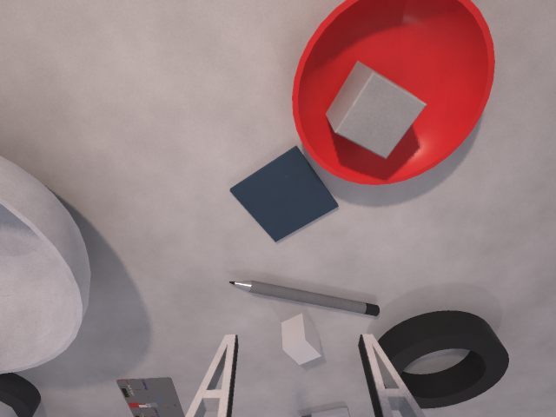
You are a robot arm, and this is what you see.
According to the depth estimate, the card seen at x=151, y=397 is 349 mm from the camera.
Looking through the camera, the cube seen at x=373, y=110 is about 158 mm away.
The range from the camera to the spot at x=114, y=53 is 176 mm.
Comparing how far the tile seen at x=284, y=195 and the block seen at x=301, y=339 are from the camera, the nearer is the tile.
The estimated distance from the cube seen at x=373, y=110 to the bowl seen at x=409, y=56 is 46 mm.
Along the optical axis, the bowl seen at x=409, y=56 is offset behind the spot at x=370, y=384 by 61 mm.
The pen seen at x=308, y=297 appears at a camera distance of 267 mm.
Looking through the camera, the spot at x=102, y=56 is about 176 mm away.
